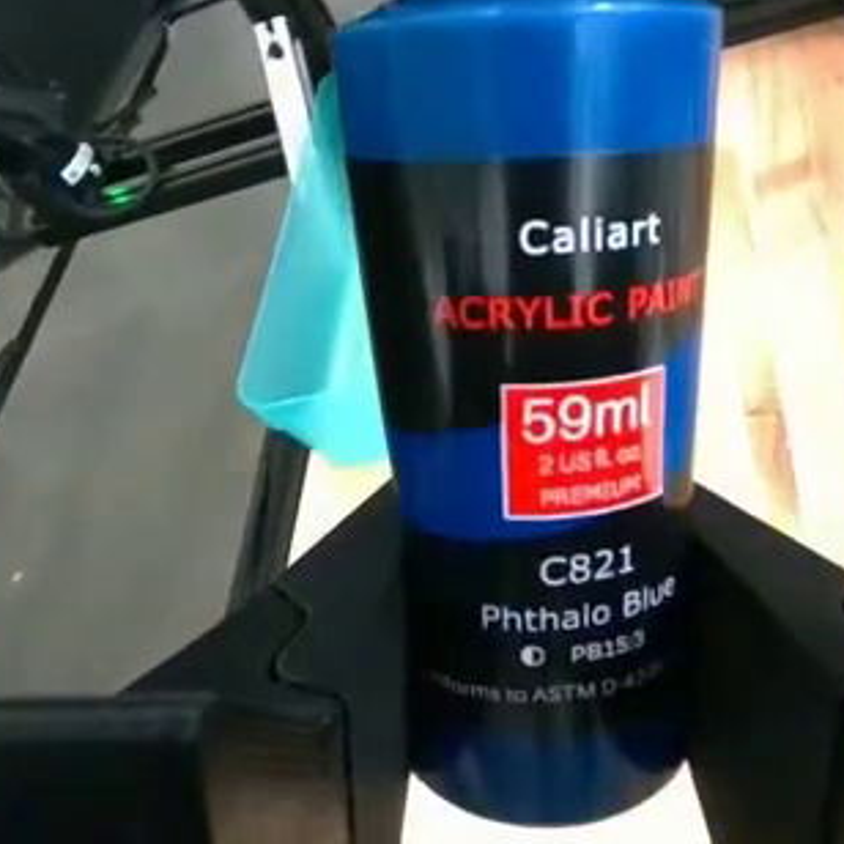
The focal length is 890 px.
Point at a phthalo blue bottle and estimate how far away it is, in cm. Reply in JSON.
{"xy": [527, 352], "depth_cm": 7.1}
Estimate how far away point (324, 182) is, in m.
0.52
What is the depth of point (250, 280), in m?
2.02
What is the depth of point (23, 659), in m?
1.60
